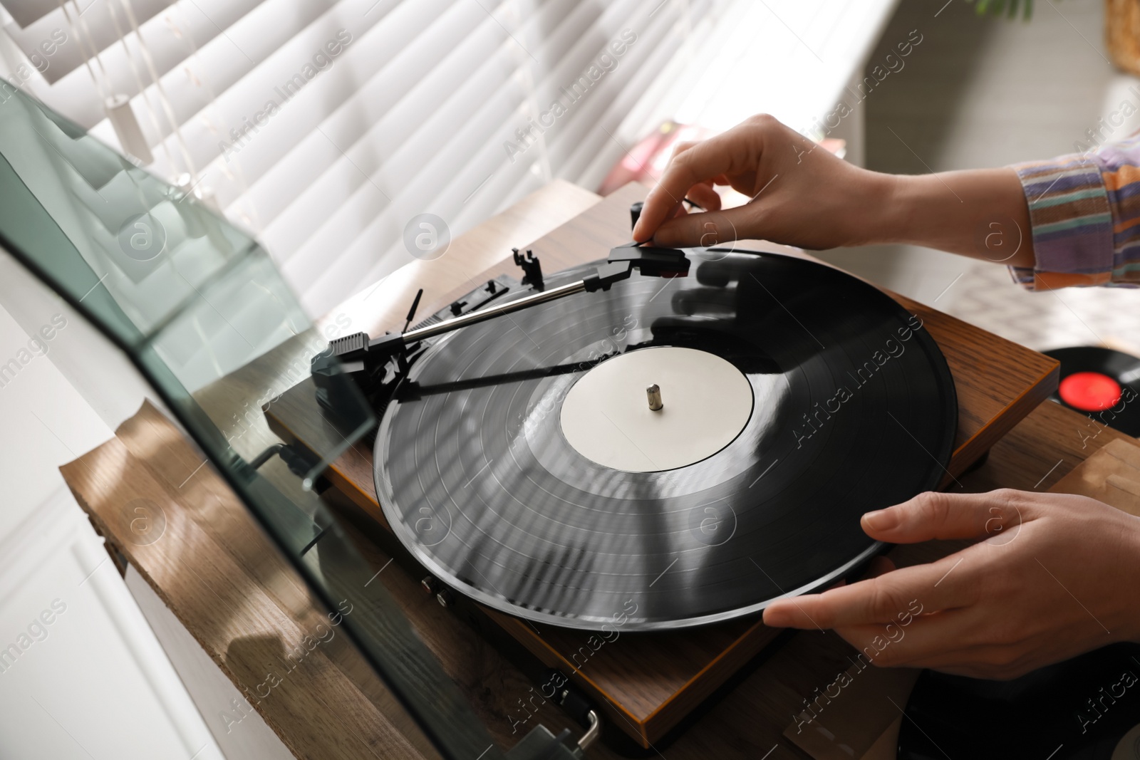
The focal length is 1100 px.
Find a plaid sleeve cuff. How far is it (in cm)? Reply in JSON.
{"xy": [1067, 224], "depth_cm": 64.9}
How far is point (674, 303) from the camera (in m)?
0.650
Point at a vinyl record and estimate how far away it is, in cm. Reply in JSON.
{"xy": [681, 493], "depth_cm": 54.1}
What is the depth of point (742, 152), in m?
0.679
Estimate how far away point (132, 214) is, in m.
0.393
